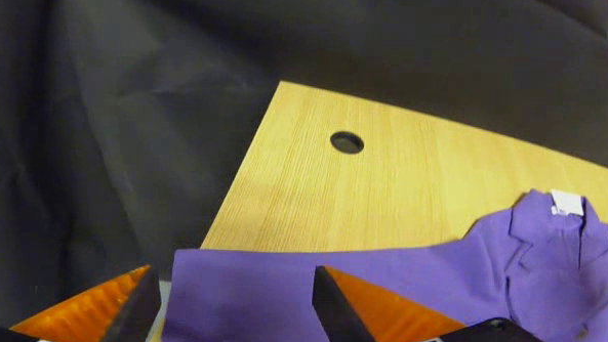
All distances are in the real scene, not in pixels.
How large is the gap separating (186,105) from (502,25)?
57.4 centimetres

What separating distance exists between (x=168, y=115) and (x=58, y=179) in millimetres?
293

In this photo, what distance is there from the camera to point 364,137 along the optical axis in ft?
1.594

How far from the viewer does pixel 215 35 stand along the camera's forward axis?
504 millimetres

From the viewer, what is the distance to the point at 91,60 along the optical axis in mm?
476

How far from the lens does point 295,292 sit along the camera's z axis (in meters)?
0.298

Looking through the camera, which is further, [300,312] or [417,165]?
[417,165]

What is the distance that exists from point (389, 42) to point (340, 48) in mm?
80

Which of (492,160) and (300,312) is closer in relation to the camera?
(300,312)

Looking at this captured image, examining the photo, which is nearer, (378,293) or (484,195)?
(378,293)

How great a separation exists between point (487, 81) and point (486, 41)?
0.286ft

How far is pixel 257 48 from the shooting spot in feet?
1.702

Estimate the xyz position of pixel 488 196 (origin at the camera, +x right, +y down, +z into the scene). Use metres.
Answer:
(0.283, 0.050, 0.442)

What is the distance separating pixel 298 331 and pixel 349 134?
320 mm

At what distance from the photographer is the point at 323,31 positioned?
0.470 metres

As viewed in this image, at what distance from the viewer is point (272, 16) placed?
0.460 meters

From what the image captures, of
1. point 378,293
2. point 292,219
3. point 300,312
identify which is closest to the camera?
point 378,293

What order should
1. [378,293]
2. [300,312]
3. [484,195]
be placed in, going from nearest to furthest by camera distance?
[378,293] → [300,312] → [484,195]

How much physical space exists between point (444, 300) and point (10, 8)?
77.7 centimetres

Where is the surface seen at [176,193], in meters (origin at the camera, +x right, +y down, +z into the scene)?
(-0.264, 0.057, 0.650)

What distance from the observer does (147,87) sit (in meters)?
0.542

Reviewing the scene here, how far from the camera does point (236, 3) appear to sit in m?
0.446

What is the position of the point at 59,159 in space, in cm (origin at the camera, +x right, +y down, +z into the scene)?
(-49.0, -1.5, 53.3)
